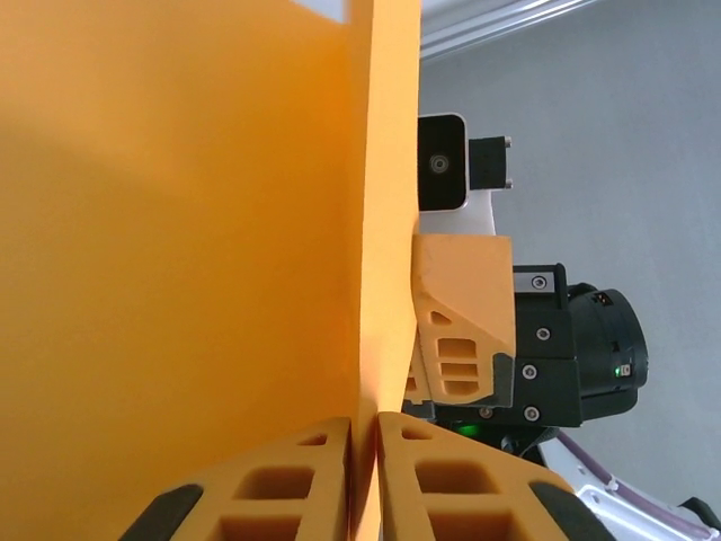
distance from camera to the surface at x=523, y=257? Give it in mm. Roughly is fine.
The camera is 713 millimeters from the surface at x=523, y=257.
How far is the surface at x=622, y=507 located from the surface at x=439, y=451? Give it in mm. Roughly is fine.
They're about 312 millimeters apart.
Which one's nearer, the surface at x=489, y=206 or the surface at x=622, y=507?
I'd say the surface at x=489, y=206.
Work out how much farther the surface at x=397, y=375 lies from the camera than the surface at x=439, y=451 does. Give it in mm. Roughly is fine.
The gap is 33 millimeters.
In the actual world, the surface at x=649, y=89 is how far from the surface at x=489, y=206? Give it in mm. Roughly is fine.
Around 661 millimeters.
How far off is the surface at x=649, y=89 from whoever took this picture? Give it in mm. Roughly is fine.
About 670 millimeters.
